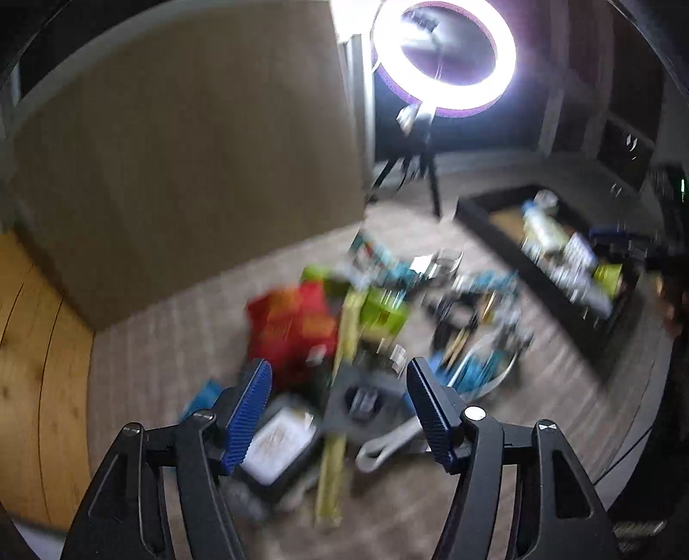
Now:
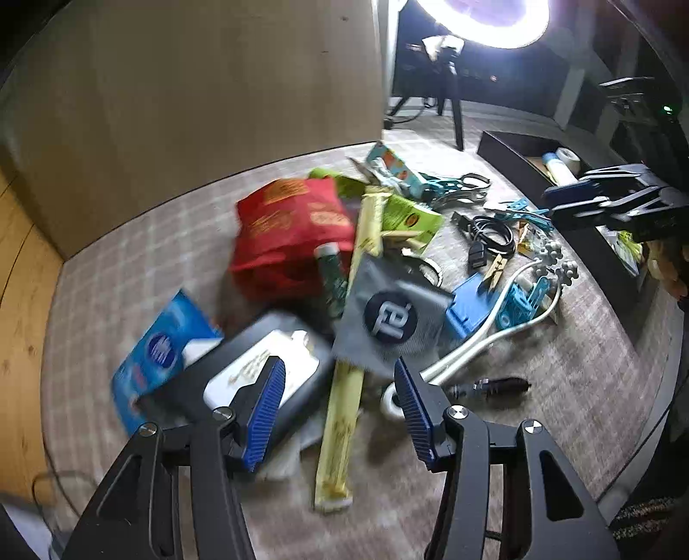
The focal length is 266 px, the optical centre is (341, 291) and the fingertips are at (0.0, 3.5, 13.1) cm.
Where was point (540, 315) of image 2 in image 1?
[495, 380]
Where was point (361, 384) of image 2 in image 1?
[344, 446]
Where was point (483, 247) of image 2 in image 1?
[447, 328]
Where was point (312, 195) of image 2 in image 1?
[303, 307]
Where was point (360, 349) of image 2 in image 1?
[343, 421]
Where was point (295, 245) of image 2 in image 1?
[292, 350]
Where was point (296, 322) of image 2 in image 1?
[299, 399]
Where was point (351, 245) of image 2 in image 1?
[334, 348]
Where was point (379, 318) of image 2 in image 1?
[355, 398]
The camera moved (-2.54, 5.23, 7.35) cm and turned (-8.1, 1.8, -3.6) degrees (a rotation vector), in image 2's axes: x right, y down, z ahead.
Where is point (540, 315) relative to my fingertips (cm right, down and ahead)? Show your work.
Same point in image 1: (495, 380)
Lens distortion: too large to triangulate
Depth by eye ≈ 19.7 cm
Right of the camera ≈ 18.8 cm
Down from the camera ≈ 2.3 cm
Offset = (right, down, depth) - fingertips = (18.8, 2.3, 19.7) - (0.0, 3.5, 13.1) = (18.8, -1.2, 6.6) cm
Between the fingers? no
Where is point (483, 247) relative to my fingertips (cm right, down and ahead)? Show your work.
Same point in image 1: (447, 328)
Lens distortion: too large to triangulate
Depth by eye ≈ 23.0 cm
Right of the camera ≈ 13.9 cm
Down from the camera ≈ -4.2 cm
Offset = (right, down, depth) - fingertips = (13.9, -4.2, 23.0) - (0.0, 3.5, 13.1) = (13.9, -7.7, 9.9) cm
Between the fingers? no
